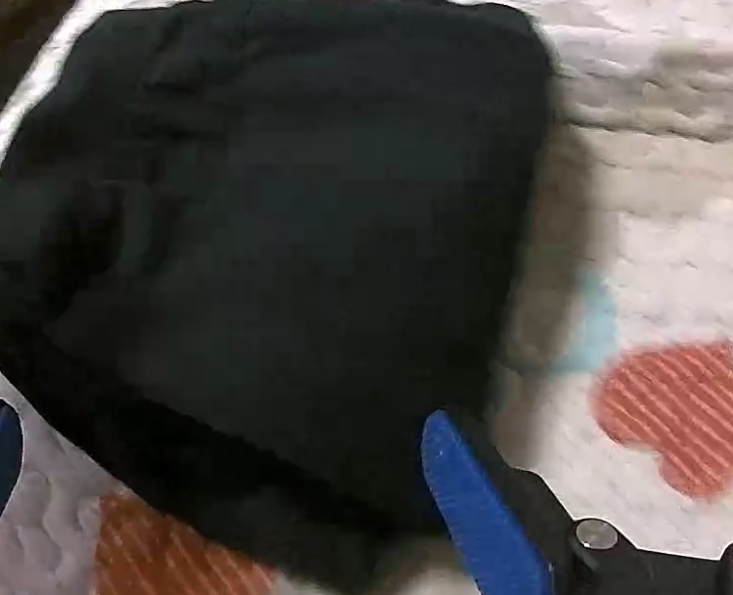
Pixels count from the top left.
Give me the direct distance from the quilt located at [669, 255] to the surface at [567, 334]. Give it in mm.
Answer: 55 millimetres
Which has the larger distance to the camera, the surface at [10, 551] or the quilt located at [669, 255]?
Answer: the quilt located at [669, 255]
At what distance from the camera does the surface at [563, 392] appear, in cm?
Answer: 19.4 centimetres
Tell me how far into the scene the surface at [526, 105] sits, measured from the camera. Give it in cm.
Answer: 18.4 centimetres
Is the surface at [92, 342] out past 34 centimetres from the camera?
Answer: no
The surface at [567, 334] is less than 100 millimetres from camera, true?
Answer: no
